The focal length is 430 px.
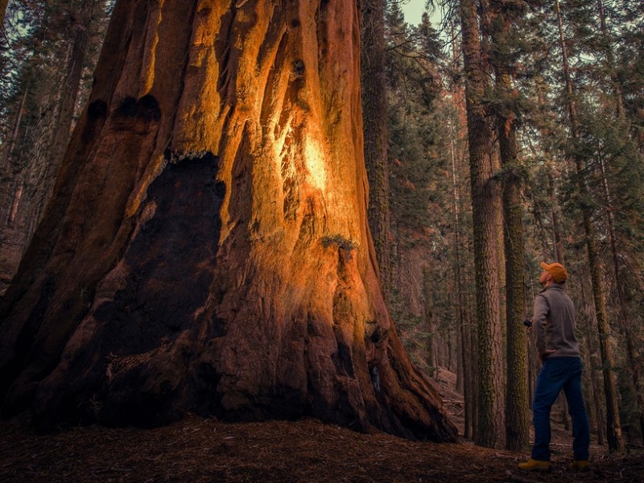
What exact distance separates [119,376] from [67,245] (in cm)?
201

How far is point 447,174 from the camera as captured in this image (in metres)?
26.7

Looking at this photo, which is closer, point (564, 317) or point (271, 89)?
point (564, 317)

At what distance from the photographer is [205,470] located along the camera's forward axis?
2908 millimetres

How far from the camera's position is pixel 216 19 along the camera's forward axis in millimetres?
5652

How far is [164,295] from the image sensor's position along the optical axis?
4.51 metres

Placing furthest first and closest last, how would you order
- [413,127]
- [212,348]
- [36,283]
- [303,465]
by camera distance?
[413,127]
[36,283]
[212,348]
[303,465]

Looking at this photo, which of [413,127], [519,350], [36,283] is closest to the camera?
[36,283]

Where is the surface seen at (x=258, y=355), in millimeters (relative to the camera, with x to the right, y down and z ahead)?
(-607, 1094, 4125)

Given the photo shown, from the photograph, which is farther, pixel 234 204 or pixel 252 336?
pixel 234 204

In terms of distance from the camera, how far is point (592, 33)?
44.2 feet

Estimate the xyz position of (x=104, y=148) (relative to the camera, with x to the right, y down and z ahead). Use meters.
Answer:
(-2.76, -1.18, 5.45)

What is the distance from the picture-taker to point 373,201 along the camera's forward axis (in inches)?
386

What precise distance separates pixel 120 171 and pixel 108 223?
2.30 ft

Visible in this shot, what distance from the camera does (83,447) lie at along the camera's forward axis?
11.1ft

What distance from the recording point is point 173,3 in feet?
19.3

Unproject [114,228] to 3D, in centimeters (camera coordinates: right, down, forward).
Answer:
(-245, -16, 507)

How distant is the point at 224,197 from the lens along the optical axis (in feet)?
16.4

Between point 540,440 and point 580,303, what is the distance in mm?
26243

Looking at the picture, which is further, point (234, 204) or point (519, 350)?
point (519, 350)

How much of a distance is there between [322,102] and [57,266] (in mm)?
3811

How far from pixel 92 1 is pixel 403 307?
1524 centimetres

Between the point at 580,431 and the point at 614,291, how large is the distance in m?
11.8
